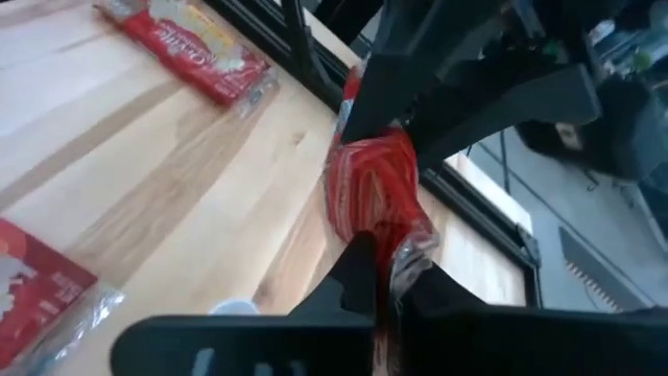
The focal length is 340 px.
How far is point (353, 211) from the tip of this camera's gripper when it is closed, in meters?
0.014

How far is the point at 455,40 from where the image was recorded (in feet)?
0.323

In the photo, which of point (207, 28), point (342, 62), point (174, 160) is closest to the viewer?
point (174, 160)

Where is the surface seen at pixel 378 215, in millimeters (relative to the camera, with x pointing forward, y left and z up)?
(102, -12, -7)

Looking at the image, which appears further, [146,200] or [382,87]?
[146,200]

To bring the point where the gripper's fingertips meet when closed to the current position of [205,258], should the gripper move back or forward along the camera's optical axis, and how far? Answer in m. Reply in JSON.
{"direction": "forward", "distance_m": 0.173}

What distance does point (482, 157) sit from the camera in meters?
2.930

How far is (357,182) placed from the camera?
11.0 centimetres

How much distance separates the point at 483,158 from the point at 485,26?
3.096 m

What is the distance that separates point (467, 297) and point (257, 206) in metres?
0.292

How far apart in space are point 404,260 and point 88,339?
23.4 centimetres

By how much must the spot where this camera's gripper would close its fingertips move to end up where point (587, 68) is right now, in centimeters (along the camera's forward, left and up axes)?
(0.4, -7.3, 6.0)

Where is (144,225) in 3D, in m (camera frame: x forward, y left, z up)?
(0.267, 0.154, -0.026)

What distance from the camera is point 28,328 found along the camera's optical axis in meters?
0.192

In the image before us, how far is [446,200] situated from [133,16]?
473mm

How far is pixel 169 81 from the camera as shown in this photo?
34.7 centimetres

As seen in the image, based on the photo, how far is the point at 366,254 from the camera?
87mm

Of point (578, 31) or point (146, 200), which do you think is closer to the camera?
point (578, 31)

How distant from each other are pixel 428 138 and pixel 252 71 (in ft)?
1.107

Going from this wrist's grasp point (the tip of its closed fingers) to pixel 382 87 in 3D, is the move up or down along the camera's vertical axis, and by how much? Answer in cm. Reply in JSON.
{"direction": "up", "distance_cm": 5.3}

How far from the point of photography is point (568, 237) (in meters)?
3.164

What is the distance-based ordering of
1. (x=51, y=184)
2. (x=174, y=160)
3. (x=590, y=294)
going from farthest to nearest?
(x=590, y=294) → (x=174, y=160) → (x=51, y=184)

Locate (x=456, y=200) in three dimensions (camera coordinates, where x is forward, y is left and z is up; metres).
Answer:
(0.547, -0.191, -0.013)

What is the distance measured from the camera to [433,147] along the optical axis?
120 millimetres

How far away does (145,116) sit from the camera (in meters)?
0.313

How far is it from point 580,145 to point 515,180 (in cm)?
333.8

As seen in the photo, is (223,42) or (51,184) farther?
(223,42)
